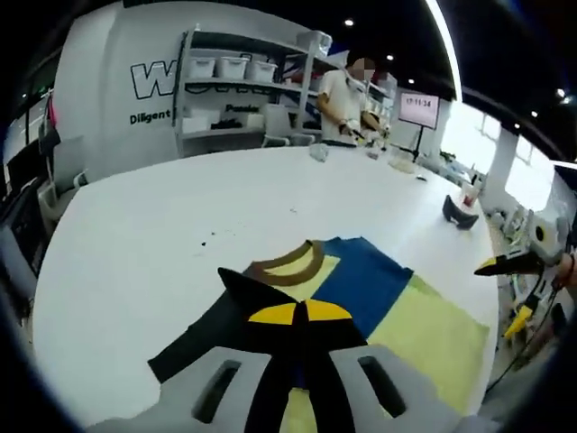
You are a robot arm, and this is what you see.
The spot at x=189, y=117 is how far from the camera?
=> 158.6cm
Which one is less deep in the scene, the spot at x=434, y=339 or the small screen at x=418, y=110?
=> the spot at x=434, y=339
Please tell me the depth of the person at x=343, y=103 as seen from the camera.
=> 127.2cm
